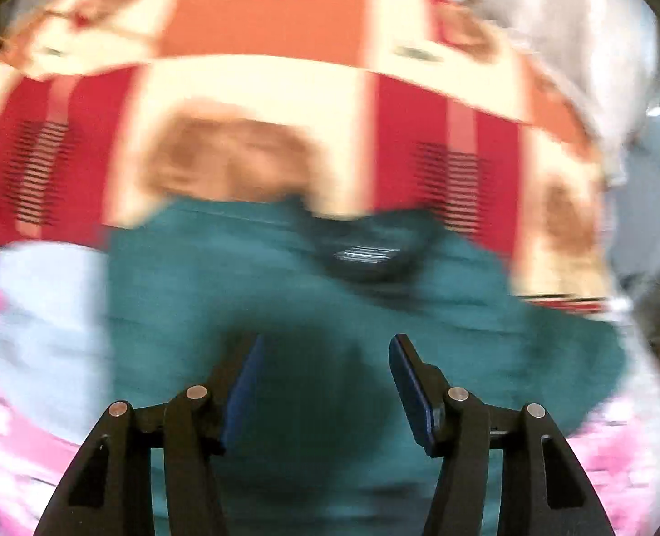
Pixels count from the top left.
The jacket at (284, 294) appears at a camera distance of 0.224 meters.
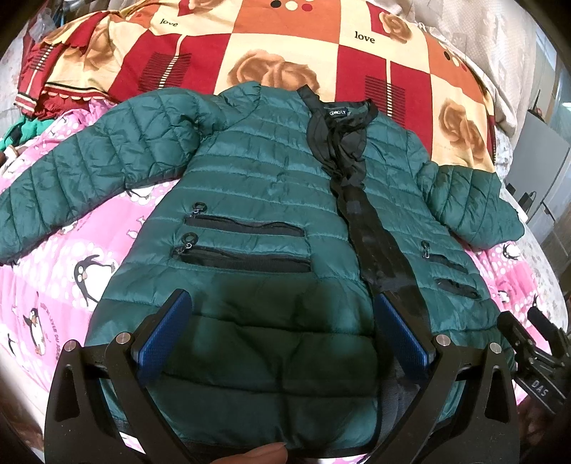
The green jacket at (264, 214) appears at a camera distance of 0.215 meters.
